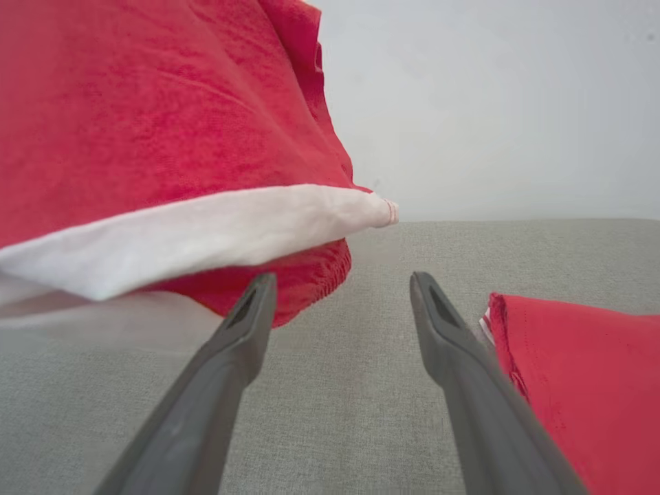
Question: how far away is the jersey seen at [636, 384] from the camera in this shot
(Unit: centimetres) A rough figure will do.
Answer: about 19 centimetres

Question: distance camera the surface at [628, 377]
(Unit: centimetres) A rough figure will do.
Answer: about 19 centimetres

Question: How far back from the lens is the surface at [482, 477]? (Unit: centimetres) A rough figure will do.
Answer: about 6 centimetres

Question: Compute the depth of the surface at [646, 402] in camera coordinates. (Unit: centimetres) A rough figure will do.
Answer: about 18 centimetres

